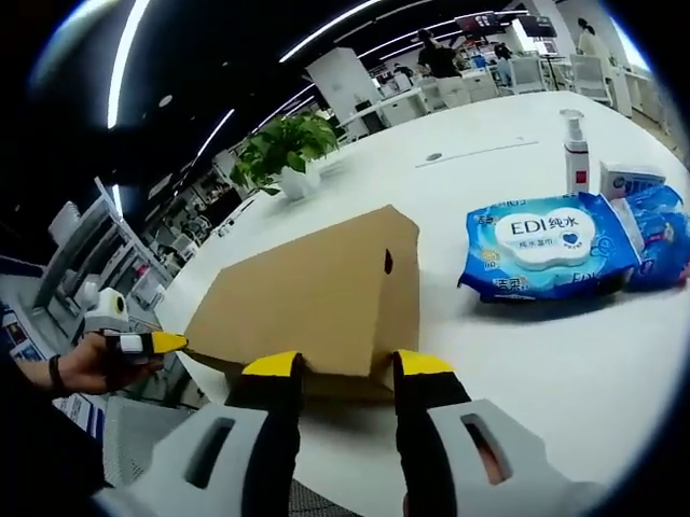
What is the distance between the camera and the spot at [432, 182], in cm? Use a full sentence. The spot at [432, 182] sits 38.0cm from the camera.
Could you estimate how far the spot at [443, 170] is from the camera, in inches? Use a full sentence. The camera sees the spot at [443, 170] at a depth of 15.5in.
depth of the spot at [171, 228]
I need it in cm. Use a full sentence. From where the picture was taken, the spot at [171, 228] is about 463.1cm away.
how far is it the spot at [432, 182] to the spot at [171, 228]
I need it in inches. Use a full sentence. The actual distance between the spot at [432, 182] and the spot at [171, 228] is close to 250.3in.
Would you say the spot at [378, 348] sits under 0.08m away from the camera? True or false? False.
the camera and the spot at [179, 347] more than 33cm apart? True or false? False.
